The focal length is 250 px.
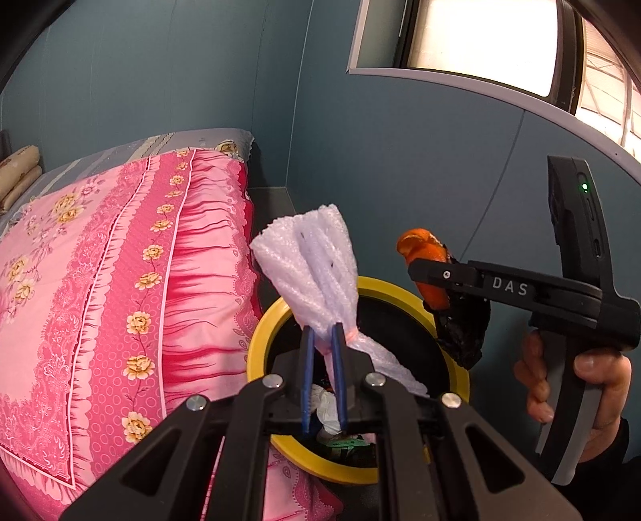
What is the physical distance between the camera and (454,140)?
337 millimetres

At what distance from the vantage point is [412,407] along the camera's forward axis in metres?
0.06

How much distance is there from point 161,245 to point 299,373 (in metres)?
0.49

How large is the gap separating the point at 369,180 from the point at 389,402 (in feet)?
2.15

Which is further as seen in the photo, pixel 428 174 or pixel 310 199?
pixel 310 199

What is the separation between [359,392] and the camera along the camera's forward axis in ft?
0.25

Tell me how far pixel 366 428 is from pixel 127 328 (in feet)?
1.30

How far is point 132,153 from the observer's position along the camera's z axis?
0.92 m

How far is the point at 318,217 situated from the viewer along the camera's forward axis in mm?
126

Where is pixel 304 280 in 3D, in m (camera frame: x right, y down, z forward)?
(-0.008, 0.004, 0.119)

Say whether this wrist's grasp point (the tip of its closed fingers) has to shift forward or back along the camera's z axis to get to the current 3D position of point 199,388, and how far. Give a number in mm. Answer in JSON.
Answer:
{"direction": "forward", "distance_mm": 130}

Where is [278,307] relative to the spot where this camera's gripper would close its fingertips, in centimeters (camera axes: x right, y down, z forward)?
(-5.1, 0.8, 16.4)

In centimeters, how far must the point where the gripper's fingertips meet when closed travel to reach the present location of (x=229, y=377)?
21.9

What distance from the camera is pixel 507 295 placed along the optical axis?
9.8 cm

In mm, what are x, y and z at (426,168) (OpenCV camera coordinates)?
(208, -204, 423)

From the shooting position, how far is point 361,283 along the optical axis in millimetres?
353

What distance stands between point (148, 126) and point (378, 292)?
68.44 inches

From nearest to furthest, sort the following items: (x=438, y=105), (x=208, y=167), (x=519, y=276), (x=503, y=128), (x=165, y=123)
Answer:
1. (x=519, y=276)
2. (x=503, y=128)
3. (x=438, y=105)
4. (x=208, y=167)
5. (x=165, y=123)

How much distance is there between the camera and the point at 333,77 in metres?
0.76

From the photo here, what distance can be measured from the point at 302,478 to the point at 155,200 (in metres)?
0.71

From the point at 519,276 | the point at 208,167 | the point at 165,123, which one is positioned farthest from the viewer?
the point at 165,123

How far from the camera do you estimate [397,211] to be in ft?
1.76

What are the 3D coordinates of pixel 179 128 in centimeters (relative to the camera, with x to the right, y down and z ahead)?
(-91.9, -93.3, 120.8)

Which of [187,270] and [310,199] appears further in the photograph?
[310,199]

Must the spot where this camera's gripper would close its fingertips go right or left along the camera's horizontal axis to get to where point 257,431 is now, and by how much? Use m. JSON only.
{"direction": "left", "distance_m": 0.017}

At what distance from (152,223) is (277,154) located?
129.0cm

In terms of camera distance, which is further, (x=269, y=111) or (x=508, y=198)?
(x=269, y=111)
